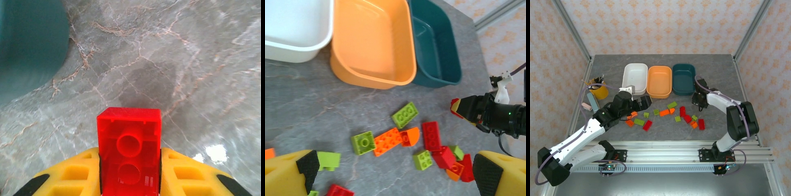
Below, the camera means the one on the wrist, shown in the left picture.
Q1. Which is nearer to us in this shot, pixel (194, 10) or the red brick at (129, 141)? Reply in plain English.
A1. The red brick at (129, 141) is closest.

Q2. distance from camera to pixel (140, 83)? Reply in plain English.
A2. I'd say 11.2 centimetres.

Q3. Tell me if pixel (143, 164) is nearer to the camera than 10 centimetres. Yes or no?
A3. Yes.

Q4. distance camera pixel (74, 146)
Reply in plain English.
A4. I'd estimate 12.4 centimetres.

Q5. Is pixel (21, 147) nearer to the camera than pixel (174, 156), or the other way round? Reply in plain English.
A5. Pixel (174, 156) sits closer.

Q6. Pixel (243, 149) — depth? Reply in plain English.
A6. Maybe 10.8 centimetres.

